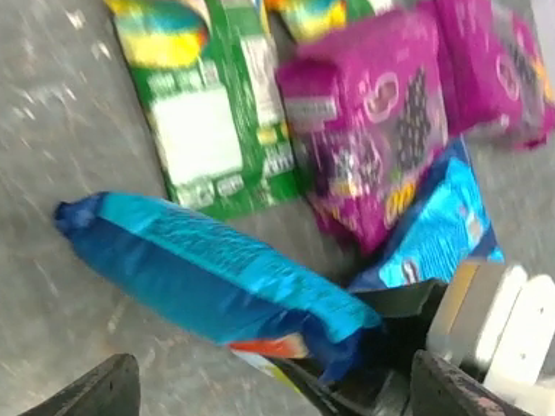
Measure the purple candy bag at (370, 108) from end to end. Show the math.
Real span ≈ 15.1 cm
Edges: (349, 24), (398, 218)
Span in pixels = √((398 - 349)² + (218 - 24)²) = 200 px
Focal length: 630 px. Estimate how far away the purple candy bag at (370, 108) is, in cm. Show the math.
Depth = focal length × real span / span in pixels = 630 × 15.1 / 200 = 47.6 cm
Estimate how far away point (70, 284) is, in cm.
38.1
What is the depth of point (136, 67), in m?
0.409
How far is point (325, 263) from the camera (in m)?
0.509
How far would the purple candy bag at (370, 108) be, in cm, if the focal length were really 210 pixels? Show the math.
Depth = focal length × real span / span in pixels = 210 × 15.1 / 200 = 15.9 cm
